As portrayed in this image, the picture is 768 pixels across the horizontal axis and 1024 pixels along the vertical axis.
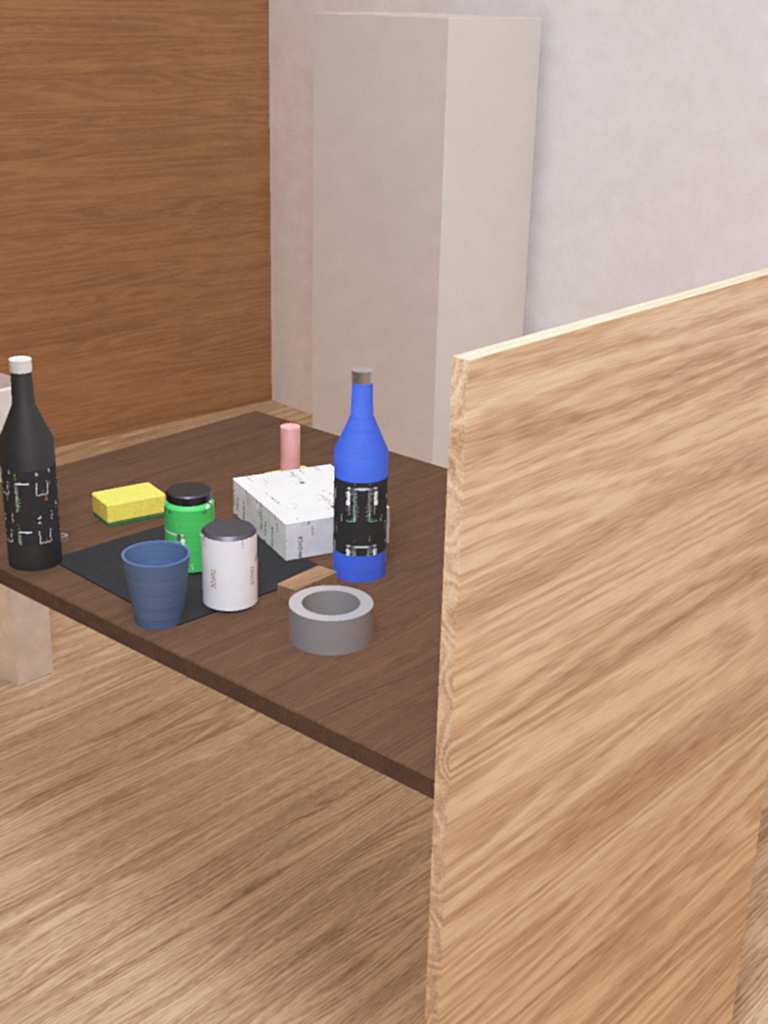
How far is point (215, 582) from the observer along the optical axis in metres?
1.80

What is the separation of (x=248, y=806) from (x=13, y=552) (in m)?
1.21

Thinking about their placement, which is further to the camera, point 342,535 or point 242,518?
point 242,518

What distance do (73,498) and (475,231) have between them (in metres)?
2.41

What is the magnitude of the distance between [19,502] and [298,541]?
0.40 metres

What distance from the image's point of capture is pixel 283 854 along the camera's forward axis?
9.176 feet

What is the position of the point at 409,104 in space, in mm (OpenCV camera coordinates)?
(78, -1243, 4135)

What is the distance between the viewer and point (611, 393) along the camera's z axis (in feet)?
4.82

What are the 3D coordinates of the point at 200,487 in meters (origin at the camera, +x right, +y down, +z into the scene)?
(-0.261, -0.035, 1.924)

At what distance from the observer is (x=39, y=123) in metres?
4.78

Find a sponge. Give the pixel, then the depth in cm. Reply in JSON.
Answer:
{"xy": [128, 504], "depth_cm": 210.4}

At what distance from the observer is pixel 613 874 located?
1.79 metres

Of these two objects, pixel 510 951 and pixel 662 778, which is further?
pixel 662 778

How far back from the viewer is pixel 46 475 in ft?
6.21

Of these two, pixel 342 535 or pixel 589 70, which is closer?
pixel 342 535

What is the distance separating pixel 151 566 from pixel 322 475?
50.0 cm

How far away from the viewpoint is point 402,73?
412.2 cm

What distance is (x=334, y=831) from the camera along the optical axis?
113.26 inches

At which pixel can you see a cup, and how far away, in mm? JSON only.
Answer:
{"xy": [157, 582], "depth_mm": 1729}
